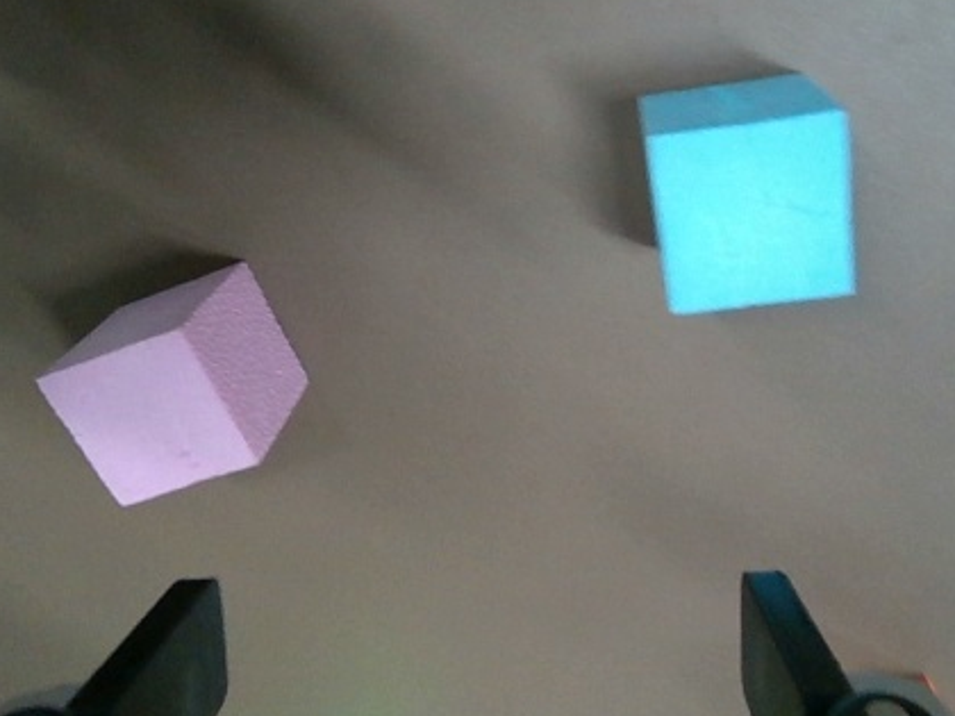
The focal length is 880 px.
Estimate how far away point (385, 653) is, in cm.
42.9
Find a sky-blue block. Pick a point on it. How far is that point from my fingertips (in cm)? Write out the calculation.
Where the fingertips would meet: pixel (484, 585), depth ~ 16.4 cm
Sky-blue block: pixel (746, 157), depth ~ 26.4 cm
Forward = object depth - fingertip depth = 26.4 - 16.4 = 10.0 cm
Right of the fingertips ~ 7.2 cm
Down from the fingertips ~ -9.2 cm
Distance = sqrt(forward**2 + right**2 + down**2) = sqrt(10.0**2 + 7.2**2 + (-9.2)**2) = 15.4 cm
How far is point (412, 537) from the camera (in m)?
0.400
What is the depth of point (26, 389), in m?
0.382
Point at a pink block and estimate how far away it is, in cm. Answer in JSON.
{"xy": [176, 396], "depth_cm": 30.6}
